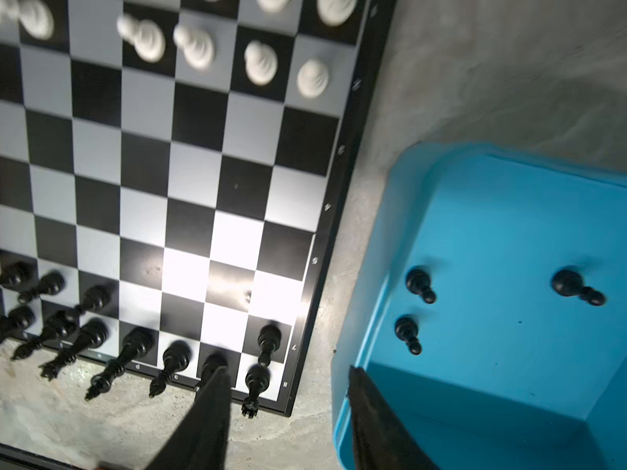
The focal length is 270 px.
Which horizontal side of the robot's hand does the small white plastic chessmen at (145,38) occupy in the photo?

Left.

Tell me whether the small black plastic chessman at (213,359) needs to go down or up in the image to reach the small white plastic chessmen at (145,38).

Up.

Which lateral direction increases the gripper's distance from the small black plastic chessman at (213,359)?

Right.

